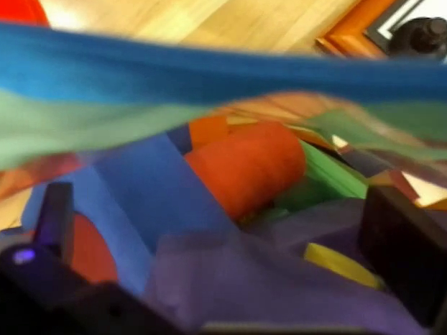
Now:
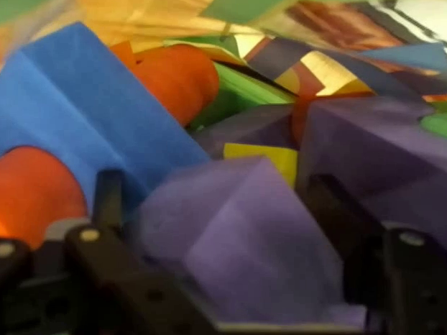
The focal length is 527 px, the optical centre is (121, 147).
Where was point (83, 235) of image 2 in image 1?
on the gripper
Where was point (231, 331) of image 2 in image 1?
on the gripper
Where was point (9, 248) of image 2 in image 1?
on the gripper
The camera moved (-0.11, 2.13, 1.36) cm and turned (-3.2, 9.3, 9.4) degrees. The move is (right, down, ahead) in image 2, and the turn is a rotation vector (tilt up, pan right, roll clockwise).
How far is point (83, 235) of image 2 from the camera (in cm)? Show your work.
Match in image 1: it moves with the camera, so can't triangulate
Depth ≈ 12.0 cm
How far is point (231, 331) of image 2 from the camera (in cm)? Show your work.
Match in image 1: it moves with the camera, so can't triangulate
Depth ≈ 9.6 cm
